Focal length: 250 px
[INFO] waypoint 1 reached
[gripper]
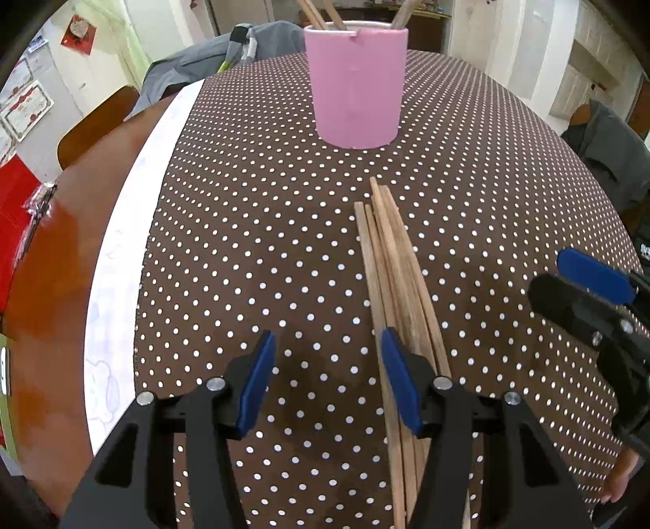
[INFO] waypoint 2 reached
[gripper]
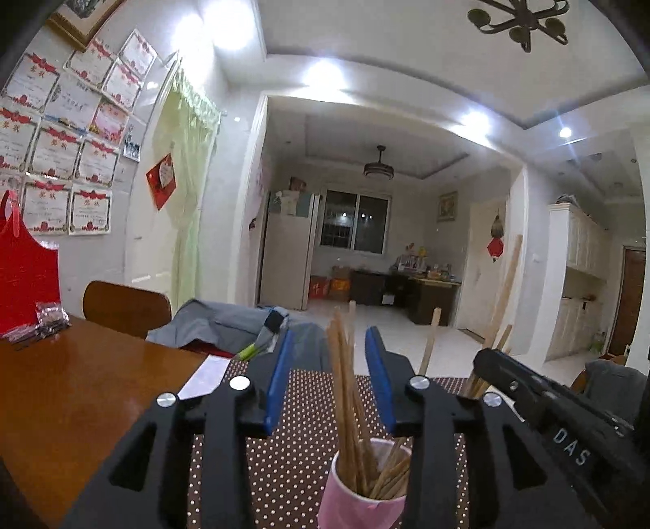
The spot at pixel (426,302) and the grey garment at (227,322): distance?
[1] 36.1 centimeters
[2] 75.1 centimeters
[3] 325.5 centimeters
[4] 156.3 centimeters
[3] 325.5 centimeters
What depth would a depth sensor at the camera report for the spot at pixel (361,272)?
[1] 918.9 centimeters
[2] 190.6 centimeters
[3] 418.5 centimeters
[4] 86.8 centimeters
[3] 418.5 centimeters
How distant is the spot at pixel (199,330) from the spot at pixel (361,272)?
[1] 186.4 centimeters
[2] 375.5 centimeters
[2] 375.5 centimeters
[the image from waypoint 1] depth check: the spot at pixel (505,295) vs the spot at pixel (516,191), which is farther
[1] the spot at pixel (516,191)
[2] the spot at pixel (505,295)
[1] the spot at pixel (516,191)
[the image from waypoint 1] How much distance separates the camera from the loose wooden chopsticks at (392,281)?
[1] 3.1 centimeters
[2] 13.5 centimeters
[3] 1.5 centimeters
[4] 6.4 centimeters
[2] 13.5 centimeters
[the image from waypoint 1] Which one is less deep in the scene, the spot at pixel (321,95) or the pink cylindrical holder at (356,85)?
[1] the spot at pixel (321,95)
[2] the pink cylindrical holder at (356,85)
[2] the pink cylindrical holder at (356,85)
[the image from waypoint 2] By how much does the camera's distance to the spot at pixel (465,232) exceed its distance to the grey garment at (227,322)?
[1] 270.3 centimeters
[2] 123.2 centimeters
[1] 270.3 centimeters
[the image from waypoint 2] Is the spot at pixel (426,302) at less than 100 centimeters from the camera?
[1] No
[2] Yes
[1] No
